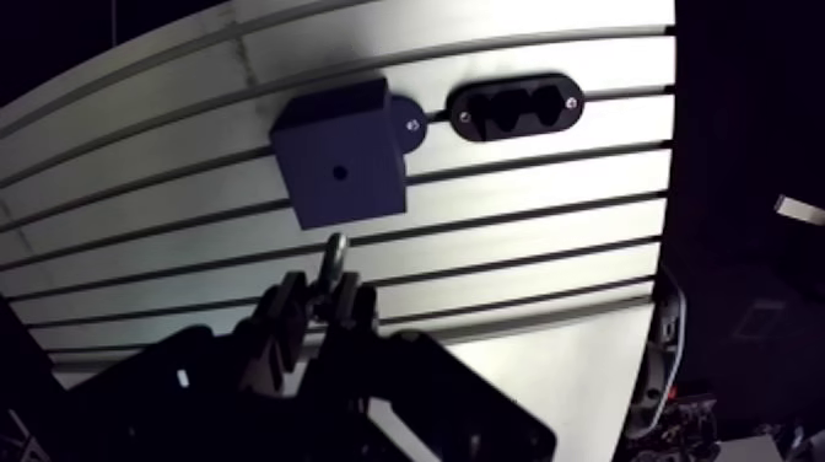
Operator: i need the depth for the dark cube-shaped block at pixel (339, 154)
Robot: around 28.8 cm
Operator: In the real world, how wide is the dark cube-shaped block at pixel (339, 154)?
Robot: around 7.6 cm
